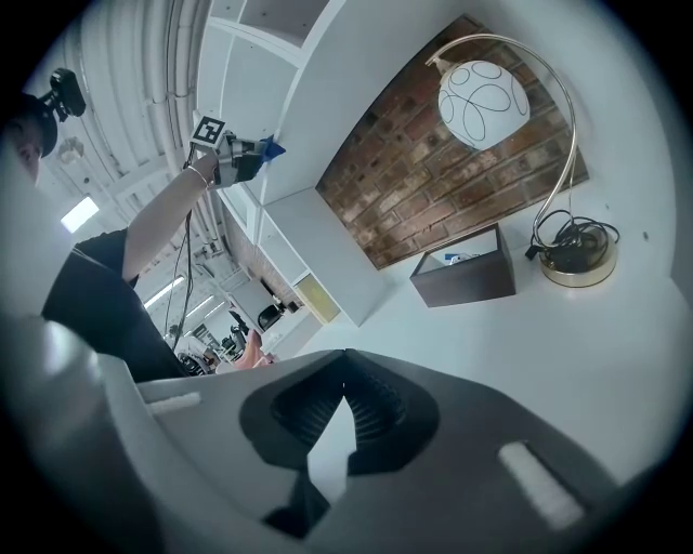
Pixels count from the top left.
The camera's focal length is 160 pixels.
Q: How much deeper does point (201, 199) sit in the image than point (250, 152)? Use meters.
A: 1.199 m
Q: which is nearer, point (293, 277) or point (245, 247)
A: point (293, 277)
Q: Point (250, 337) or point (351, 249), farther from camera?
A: point (250, 337)
